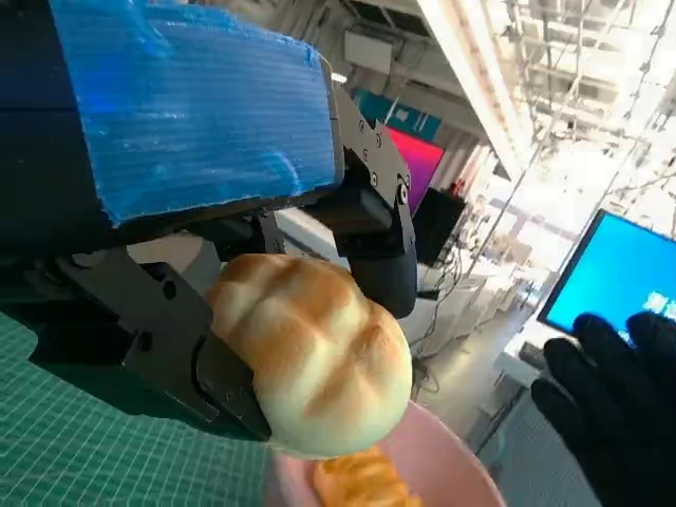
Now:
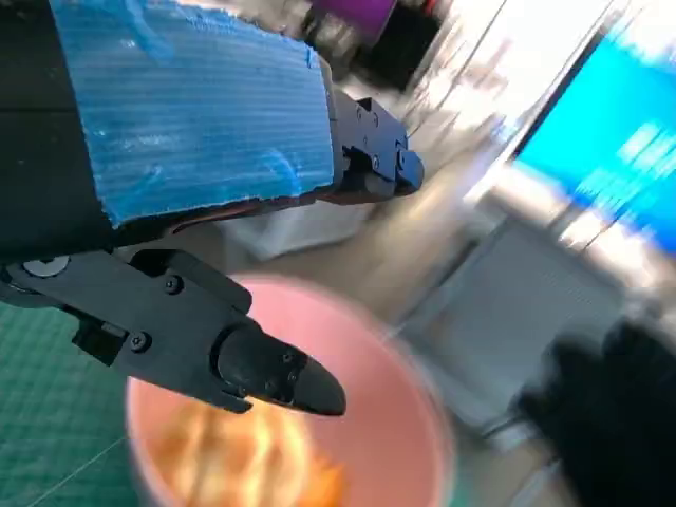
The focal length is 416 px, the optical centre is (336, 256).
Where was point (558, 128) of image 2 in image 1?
[581, 287]
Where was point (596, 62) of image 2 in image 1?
[604, 233]
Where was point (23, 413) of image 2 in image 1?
[188, 472]
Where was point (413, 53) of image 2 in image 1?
[443, 226]
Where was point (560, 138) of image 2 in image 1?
[585, 296]
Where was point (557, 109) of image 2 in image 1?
[577, 271]
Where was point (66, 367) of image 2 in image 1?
[210, 445]
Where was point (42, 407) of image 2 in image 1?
[199, 470]
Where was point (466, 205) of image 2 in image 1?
[505, 356]
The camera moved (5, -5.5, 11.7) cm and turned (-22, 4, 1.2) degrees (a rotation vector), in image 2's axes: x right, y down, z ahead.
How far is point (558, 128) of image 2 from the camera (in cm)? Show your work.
Match in image 1: (581, 287)
Lens distortion: small
Without the rotation = (581, 287) rotated by (22, -4, -1.2) degrees = (553, 120)
Parallax in y = 120 - 128 = -8 px, too small to triangulate
Estimated depth ≈ 104.8 cm
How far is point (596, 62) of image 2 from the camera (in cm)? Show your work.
Match in image 1: (604, 233)
Lens distortion: small
Without the rotation = (604, 233) rotated by (22, -4, -1.2) degrees = (587, 60)
Parallax in x = 587 - 596 = -9 px, too small to triangulate
Estimated depth ≈ 97.7 cm
